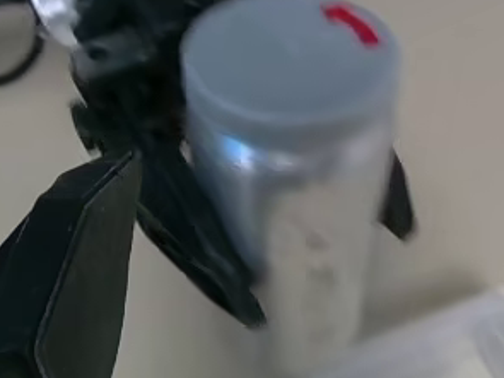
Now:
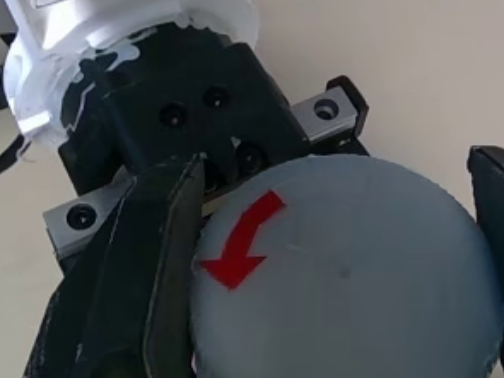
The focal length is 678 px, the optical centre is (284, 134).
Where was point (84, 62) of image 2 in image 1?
out of view
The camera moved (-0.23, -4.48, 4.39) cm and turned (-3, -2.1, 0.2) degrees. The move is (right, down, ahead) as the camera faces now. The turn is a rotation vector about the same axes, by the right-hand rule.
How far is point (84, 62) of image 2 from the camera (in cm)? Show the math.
Same point in image 1: out of view, so can't triangulate
Estimated depth ≈ 15.7 cm
